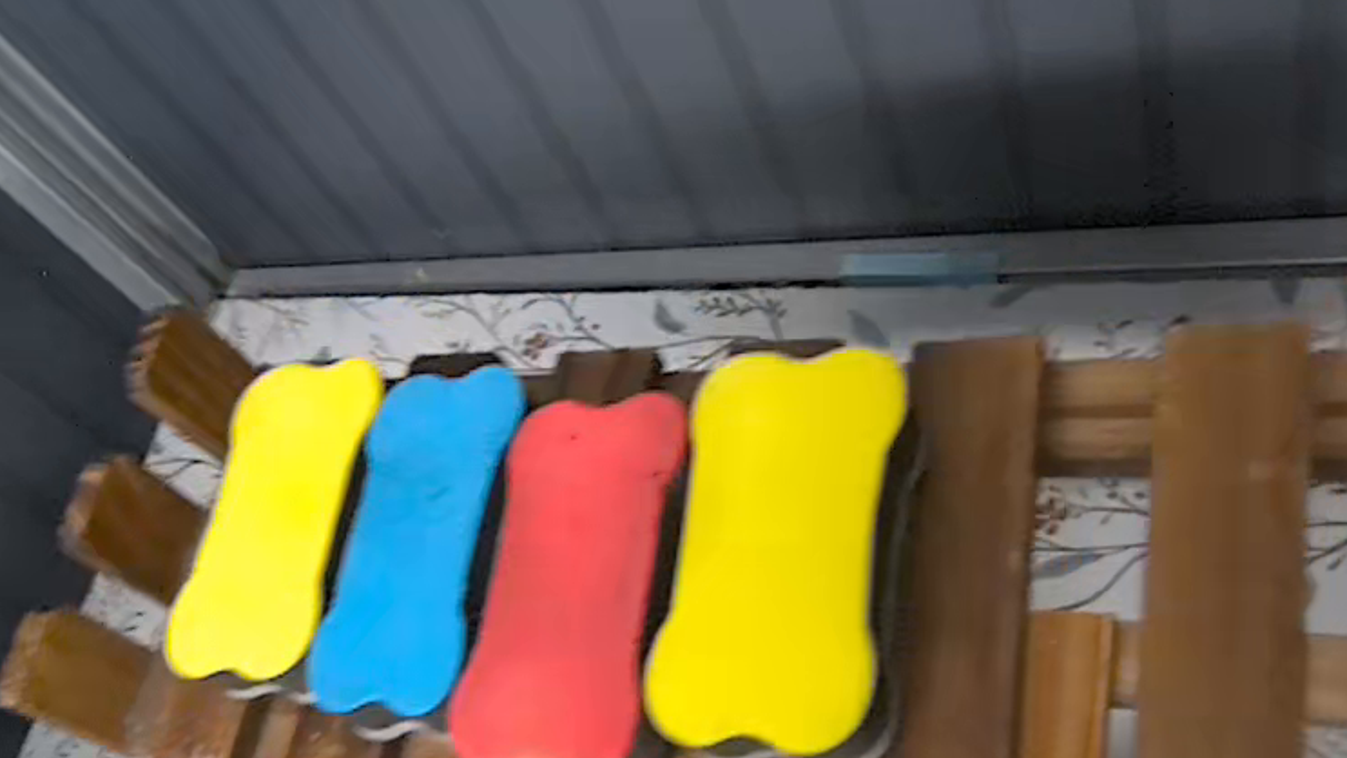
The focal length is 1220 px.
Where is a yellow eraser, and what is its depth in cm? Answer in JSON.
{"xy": [245, 612], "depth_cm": 26.0}
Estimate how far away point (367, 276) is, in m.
0.76
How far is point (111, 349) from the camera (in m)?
0.79
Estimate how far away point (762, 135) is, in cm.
56.4
